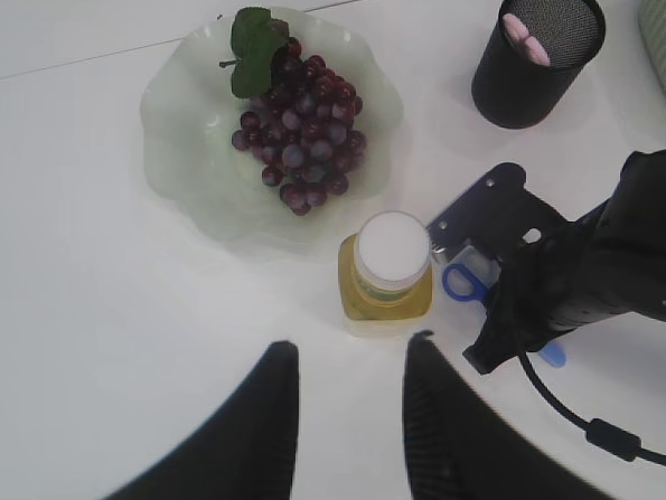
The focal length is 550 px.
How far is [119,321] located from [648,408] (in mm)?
452

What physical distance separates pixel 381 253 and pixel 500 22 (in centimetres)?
25.3

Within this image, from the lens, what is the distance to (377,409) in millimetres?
462

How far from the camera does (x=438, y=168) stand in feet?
1.667

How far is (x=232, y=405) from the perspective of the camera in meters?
0.091

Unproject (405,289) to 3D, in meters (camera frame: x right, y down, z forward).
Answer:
(0.039, 0.021, 0.294)

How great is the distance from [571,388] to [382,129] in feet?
0.879

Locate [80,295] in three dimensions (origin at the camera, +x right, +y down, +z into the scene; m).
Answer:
(-0.224, 0.040, 0.496)

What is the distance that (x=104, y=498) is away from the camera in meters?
0.458

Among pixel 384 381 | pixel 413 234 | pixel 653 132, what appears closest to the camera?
pixel 413 234

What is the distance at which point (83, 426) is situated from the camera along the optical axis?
1.545ft

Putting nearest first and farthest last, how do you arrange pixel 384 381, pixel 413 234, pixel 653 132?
1. pixel 413 234
2. pixel 384 381
3. pixel 653 132

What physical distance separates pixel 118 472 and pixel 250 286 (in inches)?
7.20

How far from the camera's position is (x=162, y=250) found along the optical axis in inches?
19.78

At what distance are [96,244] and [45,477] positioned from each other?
19.7 cm

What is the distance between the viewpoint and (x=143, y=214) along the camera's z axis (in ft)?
1.676

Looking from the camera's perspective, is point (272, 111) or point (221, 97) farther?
point (221, 97)

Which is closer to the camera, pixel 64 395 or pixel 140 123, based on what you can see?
pixel 64 395

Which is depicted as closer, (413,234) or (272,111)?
(413,234)

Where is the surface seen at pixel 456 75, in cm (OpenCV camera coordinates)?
(11.9, -16.9, 52.9)

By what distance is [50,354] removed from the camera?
0.486 metres

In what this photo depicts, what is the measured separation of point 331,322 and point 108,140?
27.6 cm

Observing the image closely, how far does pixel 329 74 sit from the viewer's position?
45.1 centimetres
